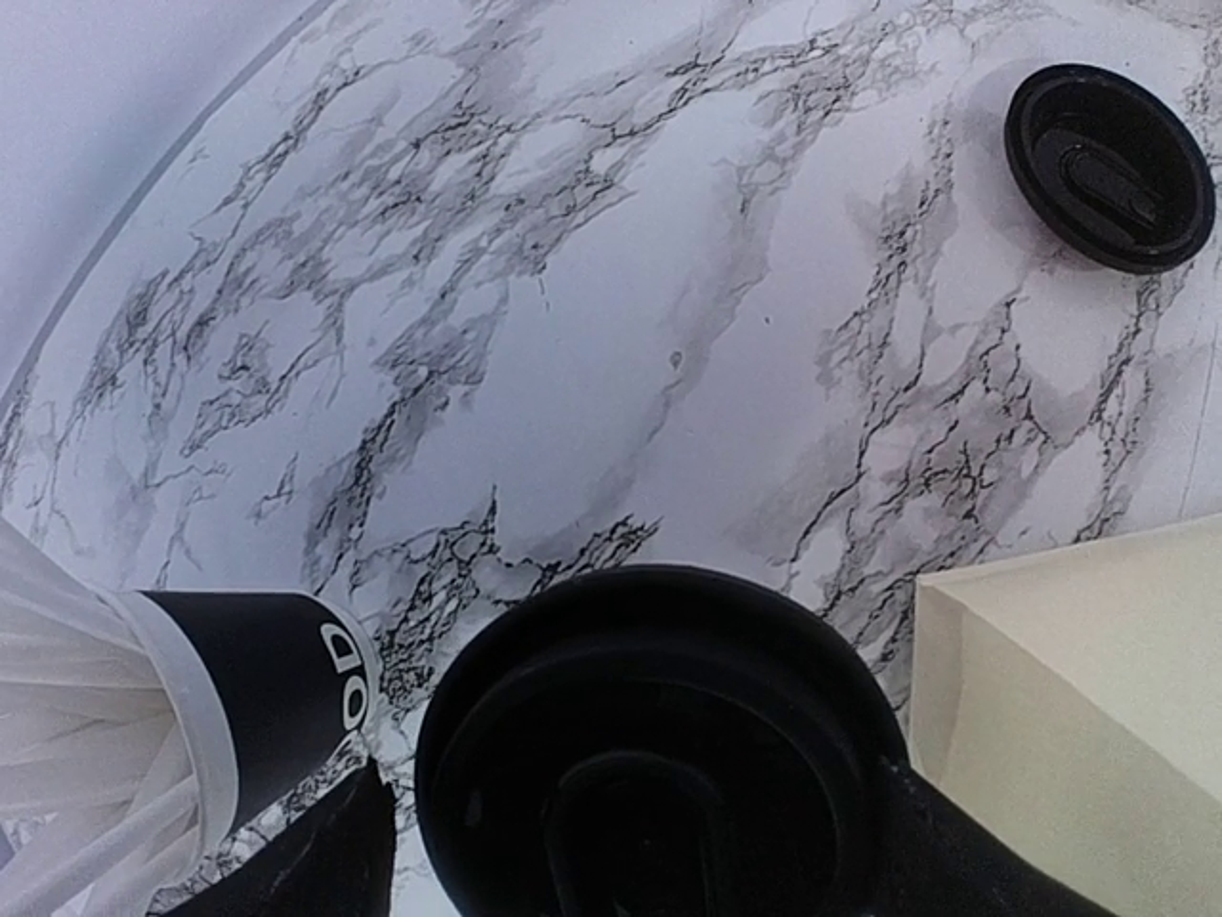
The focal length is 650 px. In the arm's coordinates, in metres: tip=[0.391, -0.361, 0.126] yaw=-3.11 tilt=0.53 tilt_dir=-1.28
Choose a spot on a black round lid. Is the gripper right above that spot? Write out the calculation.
Black round lid: pixel (1104, 163)
Spot straight below the gripper: (629, 807)
Offset right in the picture ≈ 0.176 m
Offset up in the picture ≈ 0.177 m
Picture right, in the arm's axes = (cos(yaw), sin(yaw)) = (cos(-3.11), sin(-3.11)) = (-1.000, -0.032)
Picture up, in the arm's axes = (-sin(yaw), cos(yaw)) = (0.032, -1.000)
Move = offset right * picture right + offset up * picture up = 0.176 * (-1.000, -0.032) + 0.177 * (0.032, -1.000) = (-0.170, -0.183) m
New position = tip + move = (0.391, -0.361) + (-0.170, -0.183) = (0.221, -0.544) m
Length of the move = sqrt((-0.170)^2 + (-0.183)^2) = 0.250 m
Lined up (within 0.02 m)? 0.250 >= 0.02, so no
